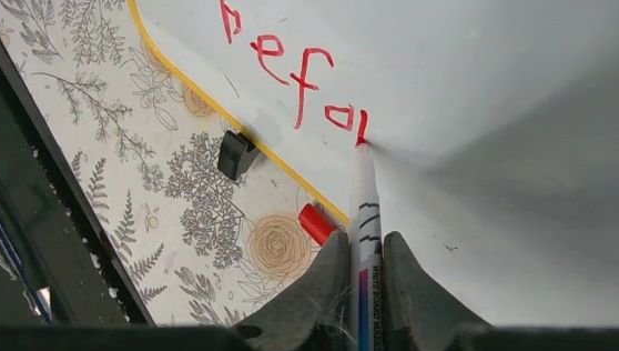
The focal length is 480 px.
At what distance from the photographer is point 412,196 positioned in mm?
195

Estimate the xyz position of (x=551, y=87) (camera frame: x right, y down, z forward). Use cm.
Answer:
(6.1, -2.2, 11.5)

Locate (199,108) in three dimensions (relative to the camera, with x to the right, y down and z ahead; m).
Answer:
(-0.068, -0.042, 0.312)

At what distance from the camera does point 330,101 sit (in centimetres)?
19.3

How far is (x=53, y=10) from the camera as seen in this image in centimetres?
35.2

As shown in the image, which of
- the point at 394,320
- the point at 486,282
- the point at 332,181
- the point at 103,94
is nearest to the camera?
the point at 394,320

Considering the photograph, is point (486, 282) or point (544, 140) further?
point (486, 282)

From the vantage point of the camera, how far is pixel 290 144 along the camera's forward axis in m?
0.242

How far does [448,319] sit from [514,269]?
113 millimetres

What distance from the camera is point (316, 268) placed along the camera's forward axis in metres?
0.110

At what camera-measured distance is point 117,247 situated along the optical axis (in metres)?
0.342

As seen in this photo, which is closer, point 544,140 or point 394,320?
point 394,320

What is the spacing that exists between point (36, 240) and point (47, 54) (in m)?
0.131

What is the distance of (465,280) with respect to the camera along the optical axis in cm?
20.6

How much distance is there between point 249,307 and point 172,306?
0.186 ft

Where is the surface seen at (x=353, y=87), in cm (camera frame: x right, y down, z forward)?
(1.7, -3.2, 17.6)

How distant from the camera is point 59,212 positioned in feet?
1.177

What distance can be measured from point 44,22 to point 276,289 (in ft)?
0.805

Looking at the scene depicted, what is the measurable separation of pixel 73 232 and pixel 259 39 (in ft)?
0.757

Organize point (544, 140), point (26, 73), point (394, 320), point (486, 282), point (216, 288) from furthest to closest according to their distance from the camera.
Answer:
point (26, 73), point (216, 288), point (486, 282), point (544, 140), point (394, 320)

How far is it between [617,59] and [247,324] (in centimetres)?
9.4

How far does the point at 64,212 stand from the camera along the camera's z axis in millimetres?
357

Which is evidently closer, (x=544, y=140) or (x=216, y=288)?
(x=544, y=140)
